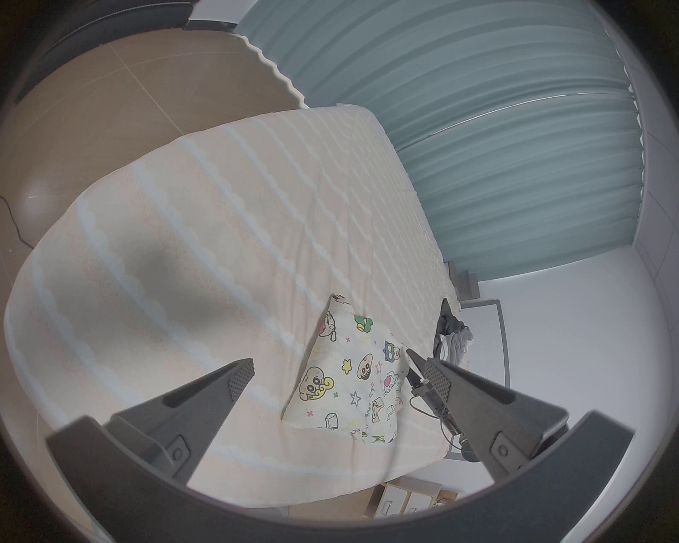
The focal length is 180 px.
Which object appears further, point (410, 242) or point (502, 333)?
point (502, 333)

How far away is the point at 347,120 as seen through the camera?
1.812ft

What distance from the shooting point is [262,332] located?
0.204m

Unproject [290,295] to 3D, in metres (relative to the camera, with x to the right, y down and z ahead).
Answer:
(-0.068, 0.033, 0.248)

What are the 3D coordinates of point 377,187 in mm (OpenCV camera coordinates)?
(131, -290, 590)

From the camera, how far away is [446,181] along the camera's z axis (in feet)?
3.923

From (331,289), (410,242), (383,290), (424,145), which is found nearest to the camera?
(331,289)

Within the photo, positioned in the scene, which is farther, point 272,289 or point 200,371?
point 272,289

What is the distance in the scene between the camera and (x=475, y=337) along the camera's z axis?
142.2 cm

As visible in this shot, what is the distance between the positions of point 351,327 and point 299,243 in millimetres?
154

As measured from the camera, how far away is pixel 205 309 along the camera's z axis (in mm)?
160

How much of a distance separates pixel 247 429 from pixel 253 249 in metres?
0.218

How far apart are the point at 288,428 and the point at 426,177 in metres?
1.582

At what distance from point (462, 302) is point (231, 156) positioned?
7.300ft

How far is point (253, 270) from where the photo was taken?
214 millimetres

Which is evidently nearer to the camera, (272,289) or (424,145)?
(272,289)

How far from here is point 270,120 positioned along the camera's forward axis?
0.285 metres

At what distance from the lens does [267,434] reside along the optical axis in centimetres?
16.8

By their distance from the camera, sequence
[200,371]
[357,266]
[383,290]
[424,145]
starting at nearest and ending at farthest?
[200,371] < [357,266] < [383,290] < [424,145]

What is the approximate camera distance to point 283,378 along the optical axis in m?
0.208

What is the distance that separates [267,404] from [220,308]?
0.127 meters

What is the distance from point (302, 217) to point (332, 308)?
0.157 meters

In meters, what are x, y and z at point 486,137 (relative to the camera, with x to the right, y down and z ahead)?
(0.999, -0.908, 0.848)
